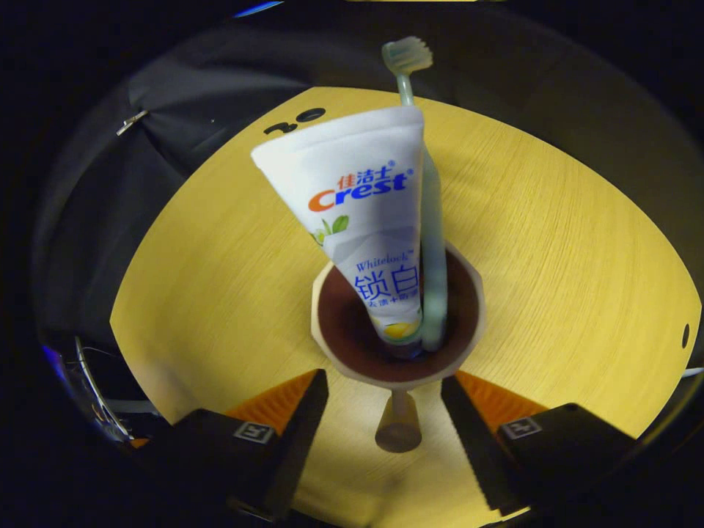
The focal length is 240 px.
- farther of point [197, 197] and point [454, 115]: point [197, 197]
- farther one between point [534, 352] and point [534, 150]: point [534, 150]
- camera range to point [271, 292]: 0.242 m
